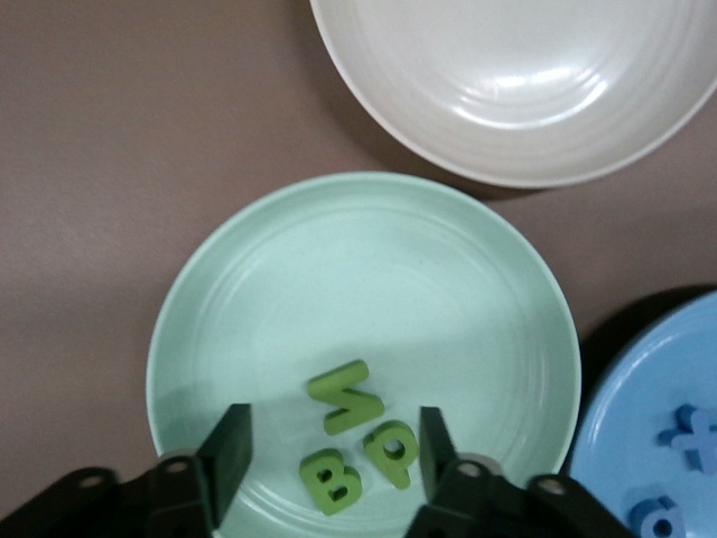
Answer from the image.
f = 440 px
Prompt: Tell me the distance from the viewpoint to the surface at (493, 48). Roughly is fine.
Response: 20 centimeters.

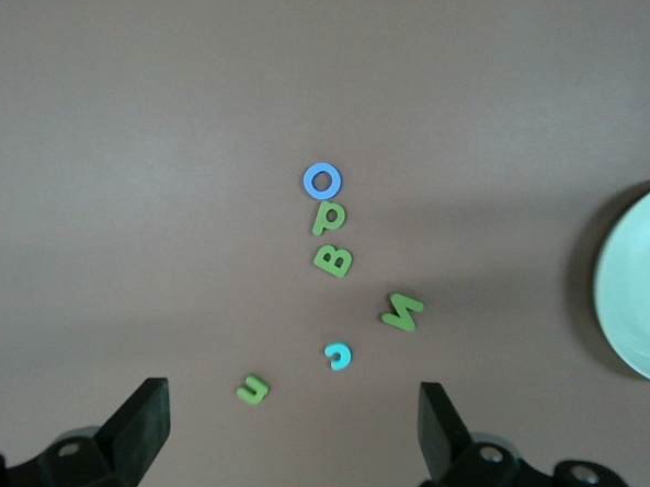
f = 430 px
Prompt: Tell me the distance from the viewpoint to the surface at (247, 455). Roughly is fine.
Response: 42 centimeters.

